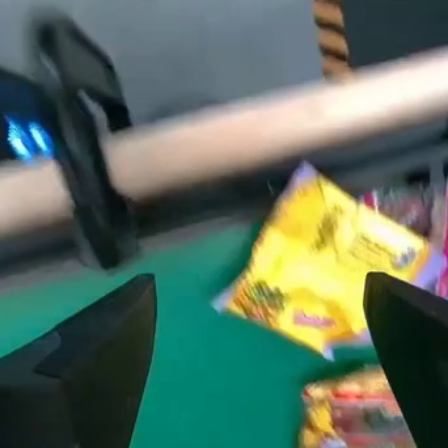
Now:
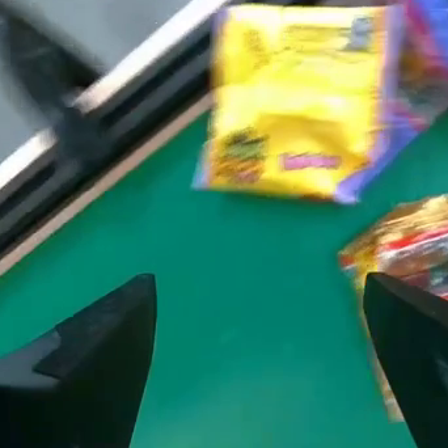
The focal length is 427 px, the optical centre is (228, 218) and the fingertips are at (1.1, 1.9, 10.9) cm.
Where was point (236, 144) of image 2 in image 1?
[261, 290]
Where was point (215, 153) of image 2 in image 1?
[241, 288]
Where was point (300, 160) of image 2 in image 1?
[306, 320]
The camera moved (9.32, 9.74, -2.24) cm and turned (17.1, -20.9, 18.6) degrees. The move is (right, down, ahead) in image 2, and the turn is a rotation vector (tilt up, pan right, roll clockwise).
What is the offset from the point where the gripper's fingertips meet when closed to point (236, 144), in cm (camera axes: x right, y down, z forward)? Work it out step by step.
Match in image 1: (261, 290)
Lens distortion: small
Corrected for the turn = (261, 290) rotated by (-17.1, 20.9, -18.6) degrees = (493, 402)
Parallax in y = 402 − 144 = 258 px
Pixels from centre = 402 − 218 = 184 px
Depth = (focal length × move down − pixels from centre × move ahead) ÷ parallax = (427 × 9.74 − 184 × (-2.24)) ÷ 258 = (4158.98 − (-412.16)) ÷ 258 = 4571.14 ÷ 258 = 17.7 cm
Right of the camera = (x − centre x) × depth ÷ focal length = (236 − 228) × 17.7 ÷ 427 = 0.3 cm
Down from the camera = (y − centre y) × depth ÷ focal length = (144 − 218) × 17.7 ÷ 427 = -3.1 cm
From the fingertips = (right, down, depth) − fingertips = (0.3, -3.1, 17.7) − (1.1, 1.9, 10.9) = (-0.8, -5.0, 6.8) cm
Between the fingers? no
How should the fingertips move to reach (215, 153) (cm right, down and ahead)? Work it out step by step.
Match in image 1: (241, 288)
Lens distortion: small
Corrected for the turn = (241, 288) rotated by (-17.1, 20.9, -18.6) degrees = (466, 405)
Parallax in y = 405 − 153 = 252 px
Pixels from centre = 405 − 218 = 187 px
Depth = (focal length × move down − pixels from centre × move ahead) ÷ parallax = (427 × 9.74 − 187 × (-2.24)) ÷ 252 = (4158.98 − (-418.88)) ÷ 252 = 4577.86 ÷ 252 = 18.2 cm
Right of the camera = (x − centre x) × depth ÷ focal length = (215 − 228) × 18.2 ÷ 427 = -0.6 cm
Down from the camera = (y − centre y) × depth ÷ focal length = (153 − 218) × 18.2 ÷ 427 = -2.8 cm
From the fingertips = (right, down, depth) − fingertips = (-0.6, -2.8, 18.2) − (1.1, 1.9, 10.9) = (-1.7, -4.7, 7.3) cm
Between the fingers? no
